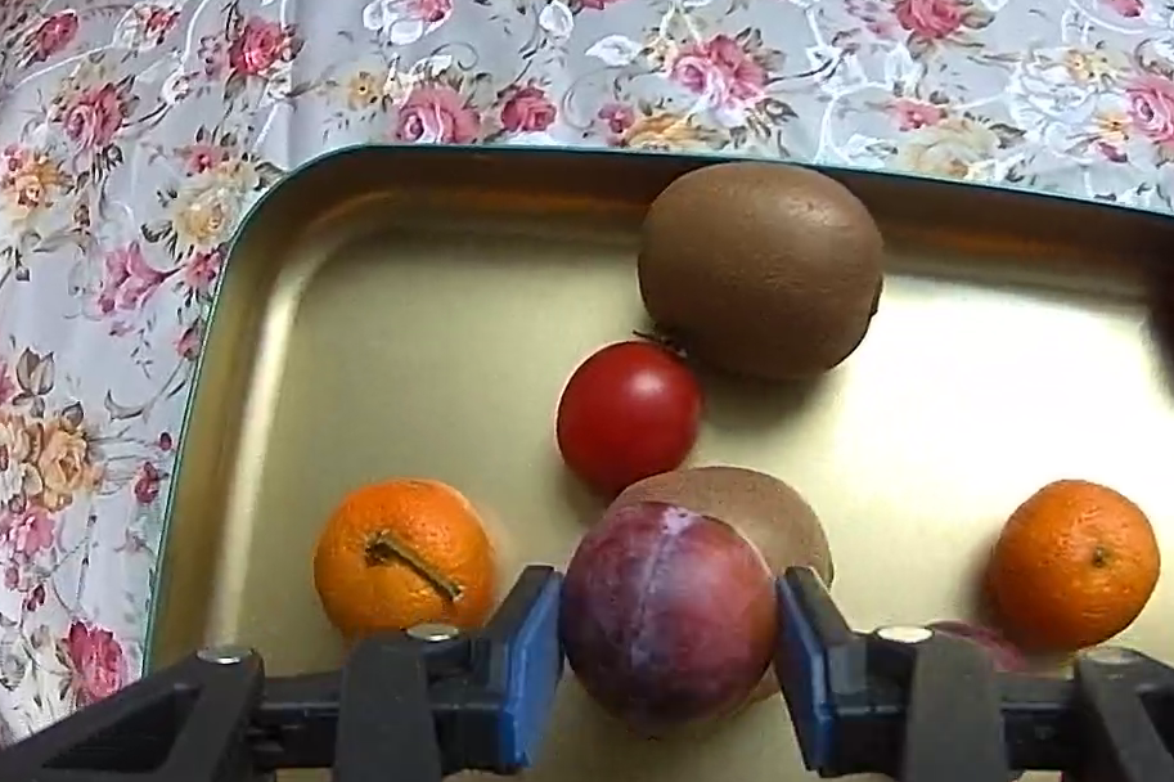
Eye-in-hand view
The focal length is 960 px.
How much is the width of the dark purple round plum seen at (670, 616)? Use cm. Answer in a sentence.
It's about 3.5 cm across.
So how far is the orange seen at (1078, 552) from the dark purple round plum seen at (670, 616)? Use cm. Tell me briefly.
Roughly 11.7 cm.
which is nearer, the tray seen at (406, 302) or the dark purple round plum seen at (670, 616)
Tell me briefly.
the dark purple round plum
Give the depth of the orange seen at (1078, 552) relative to the camera. Use cm. Tell me briefly.
About 20.6 cm from the camera.
